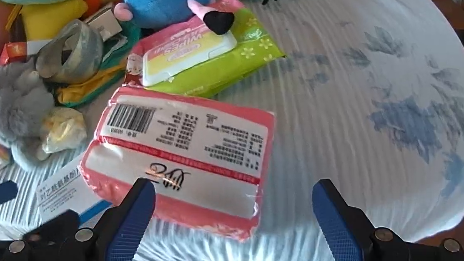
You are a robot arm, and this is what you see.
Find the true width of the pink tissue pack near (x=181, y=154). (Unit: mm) 76
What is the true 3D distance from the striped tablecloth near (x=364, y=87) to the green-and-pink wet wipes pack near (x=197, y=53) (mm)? 166
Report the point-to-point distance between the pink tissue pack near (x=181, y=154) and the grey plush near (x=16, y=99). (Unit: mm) 227
